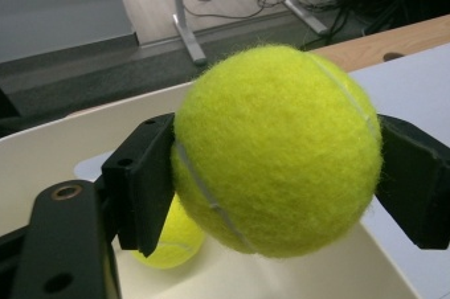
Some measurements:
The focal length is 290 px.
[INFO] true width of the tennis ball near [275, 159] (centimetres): 6.8
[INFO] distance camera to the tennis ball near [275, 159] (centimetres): 7.9
